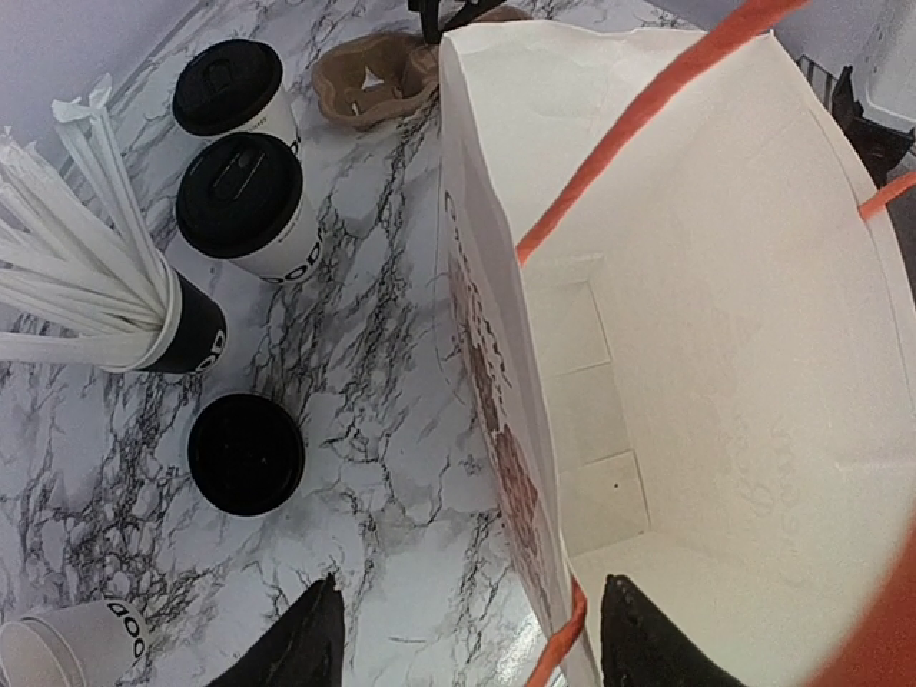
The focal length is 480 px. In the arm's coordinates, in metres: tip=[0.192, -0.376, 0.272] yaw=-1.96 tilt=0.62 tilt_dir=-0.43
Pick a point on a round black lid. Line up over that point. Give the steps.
Round black lid: pixel (246, 450)
Going straight down, the gripper lands at: (464, 490)
Gap right in the image ~ -0.163 m
Gap up in the image ~ 0.028 m
Image right, in the arm's axes = (cos(yaw), sin(yaw)) = (cos(-1.96), sin(-1.96)) = (-0.379, -0.925)
Image up, in the arm's axes = (-sin(yaw), cos(yaw)) = (0.925, -0.379)
Move = gap right * image right + gap up * image up = -0.163 * (-0.379, -0.925) + 0.028 * (0.925, -0.379) = (0.088, 0.140) m
New position = tip + move = (0.192, -0.376) + (0.088, 0.140) = (0.280, -0.236) m
Length of the move = sqrt(0.088**2 + 0.140**2) = 0.165 m
Lined up before moving (within 0.02 m)? 0.165 >= 0.02, so no
